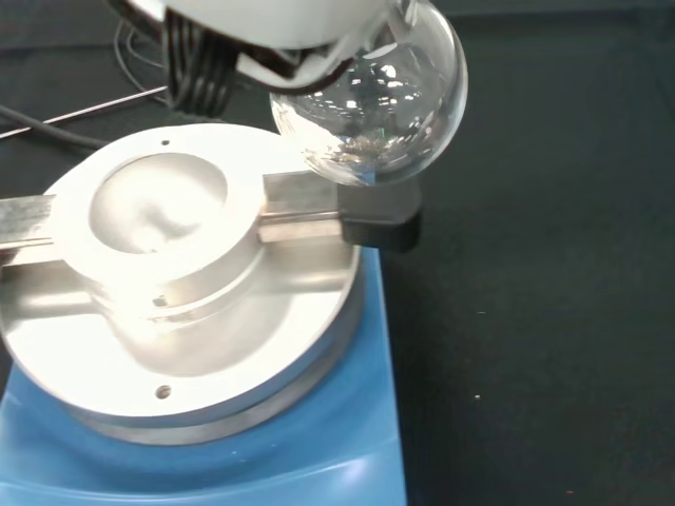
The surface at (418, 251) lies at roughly 0.366 metres from the camera.
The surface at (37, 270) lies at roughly 0.254 metres from the camera.
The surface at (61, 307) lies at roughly 0.245 metres from the camera.
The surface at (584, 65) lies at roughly 0.455 metres from the camera.
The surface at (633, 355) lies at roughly 0.322 metres from the camera.
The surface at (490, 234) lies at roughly 0.371 metres from the camera.
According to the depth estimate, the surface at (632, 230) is 0.368 metres from the camera.
